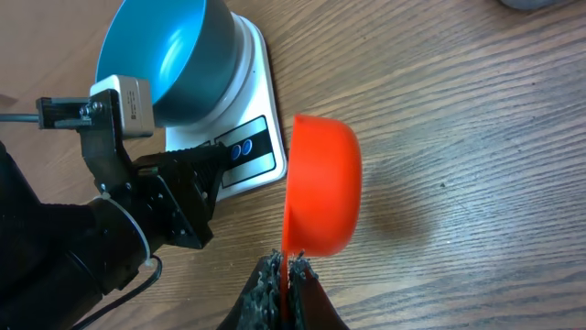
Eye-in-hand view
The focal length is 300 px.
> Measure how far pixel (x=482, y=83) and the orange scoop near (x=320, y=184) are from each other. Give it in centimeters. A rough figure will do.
approx. 18 centimeters
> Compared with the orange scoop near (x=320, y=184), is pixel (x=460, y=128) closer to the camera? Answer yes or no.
no
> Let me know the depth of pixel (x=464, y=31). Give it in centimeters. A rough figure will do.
approx. 23 centimeters
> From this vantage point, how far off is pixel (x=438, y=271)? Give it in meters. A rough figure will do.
approx. 0.20 meters
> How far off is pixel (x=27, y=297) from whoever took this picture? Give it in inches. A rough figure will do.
approx. 6 inches
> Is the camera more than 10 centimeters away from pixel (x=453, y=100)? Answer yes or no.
yes
